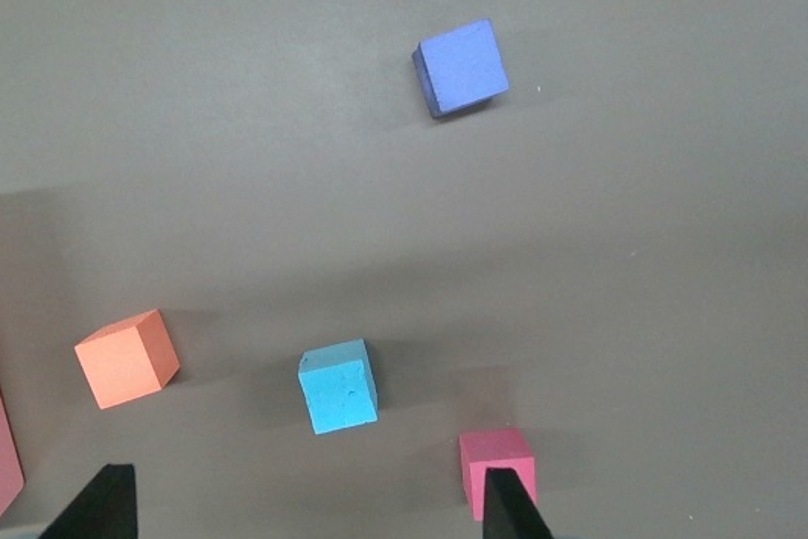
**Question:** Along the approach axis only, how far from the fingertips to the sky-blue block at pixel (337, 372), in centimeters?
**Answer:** Roughly 34.1 centimeters

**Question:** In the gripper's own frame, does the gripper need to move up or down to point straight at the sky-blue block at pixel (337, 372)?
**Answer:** Down

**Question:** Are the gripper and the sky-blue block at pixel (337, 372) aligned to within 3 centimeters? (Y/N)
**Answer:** N

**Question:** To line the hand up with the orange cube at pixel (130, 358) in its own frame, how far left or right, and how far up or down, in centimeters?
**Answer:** 18.3 centimeters to the left and 5.6 centimeters down

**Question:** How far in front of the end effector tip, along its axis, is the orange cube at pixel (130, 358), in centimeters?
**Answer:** Roughly 34.6 centimeters

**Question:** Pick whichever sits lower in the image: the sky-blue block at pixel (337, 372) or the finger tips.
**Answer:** The finger tips

